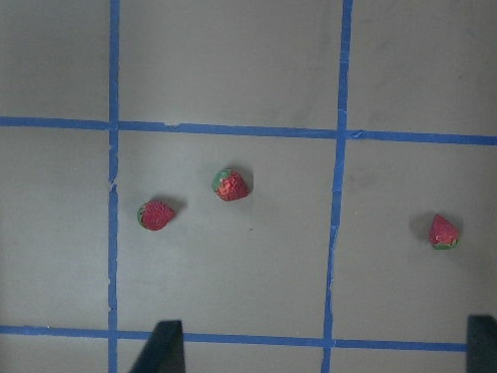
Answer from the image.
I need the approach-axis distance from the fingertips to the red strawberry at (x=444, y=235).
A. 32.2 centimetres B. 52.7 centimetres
A.
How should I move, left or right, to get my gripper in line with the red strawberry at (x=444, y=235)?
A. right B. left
A.
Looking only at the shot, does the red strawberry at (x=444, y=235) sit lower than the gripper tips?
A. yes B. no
B.
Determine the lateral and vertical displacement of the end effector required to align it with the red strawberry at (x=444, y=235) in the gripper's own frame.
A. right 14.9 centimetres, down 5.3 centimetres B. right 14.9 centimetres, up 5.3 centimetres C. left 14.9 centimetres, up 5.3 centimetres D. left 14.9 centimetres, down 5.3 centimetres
A.
